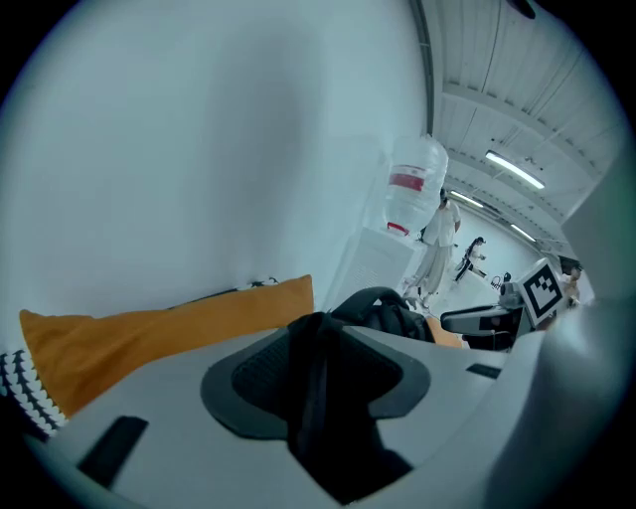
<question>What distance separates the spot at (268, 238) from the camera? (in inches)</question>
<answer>15.0 inches</answer>
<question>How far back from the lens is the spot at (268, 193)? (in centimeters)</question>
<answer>32.1 centimeters</answer>
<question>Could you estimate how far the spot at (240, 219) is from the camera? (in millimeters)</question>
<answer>296 millimeters</answer>
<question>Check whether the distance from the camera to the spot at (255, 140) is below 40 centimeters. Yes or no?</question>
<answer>Yes</answer>
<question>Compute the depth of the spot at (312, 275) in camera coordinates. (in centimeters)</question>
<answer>65.8 centimeters</answer>
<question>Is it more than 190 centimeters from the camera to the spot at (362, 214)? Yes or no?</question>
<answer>No</answer>
